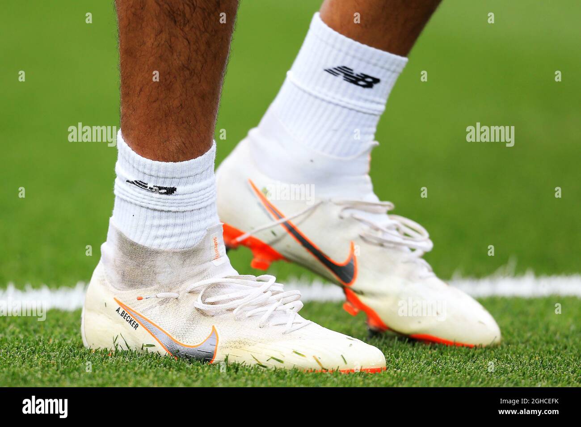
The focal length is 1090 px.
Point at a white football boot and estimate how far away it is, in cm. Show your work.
Pixel: (207, 310)
Edge pixels: (90, 280), (383, 357)
Apparent size = sqrt((383 - 90)**2 + (357 - 280)**2) = 303 px
Real size ~ 28.3 cm
Depth = focal length * real size / apparent size = 1090 * 28.3 / 303 = 101.8 cm
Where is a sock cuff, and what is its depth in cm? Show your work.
Pixel: (344, 69)
Edge pixels: (298, 52), (391, 86)
Apparent size = sqrt((391 - 298)**2 + (86 - 52)**2) = 99 px
Real size ~ 10.6 cm
Depth = focal length * real size / apparent size = 1090 * 10.6 / 99 = 116.7 cm
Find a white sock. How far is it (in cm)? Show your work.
Pixel: (334, 93)
Edge pixels: (291, 151), (363, 44)
Apparent size = sqrt((363 - 291)**2 + (151 - 44)**2) = 129 px
Real size ~ 13.9 cm
Depth = focal length * real size / apparent size = 1090 * 13.9 / 129 = 117.4 cm
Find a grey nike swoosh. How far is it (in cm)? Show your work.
Pixel: (174, 344)
Edge pixels: (114, 299), (214, 356)
Apparent size = sqrt((214 - 114)**2 + (356 - 299)**2) = 115 px
Real size ~ 10.7 cm
Depth = focal length * real size / apparent size = 1090 * 10.7 / 115 = 101.4 cm
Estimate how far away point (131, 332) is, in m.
1.026
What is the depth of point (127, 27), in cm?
96.8
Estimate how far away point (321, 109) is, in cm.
117.1
